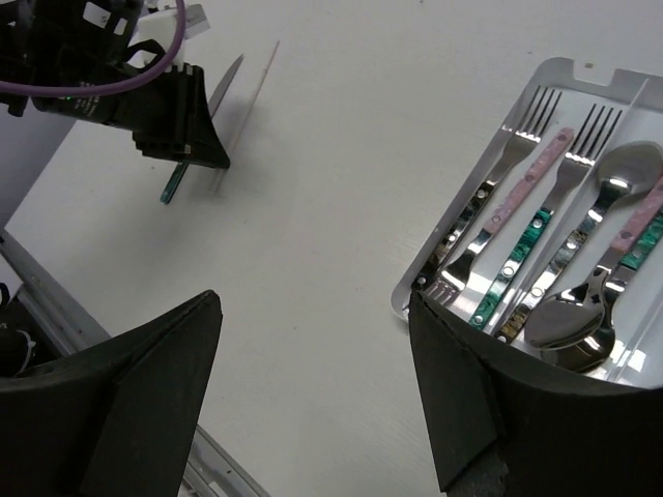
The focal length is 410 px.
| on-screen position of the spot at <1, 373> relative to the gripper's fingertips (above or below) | below |
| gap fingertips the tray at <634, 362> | 10.3 in |
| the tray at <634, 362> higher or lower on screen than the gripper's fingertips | lower |
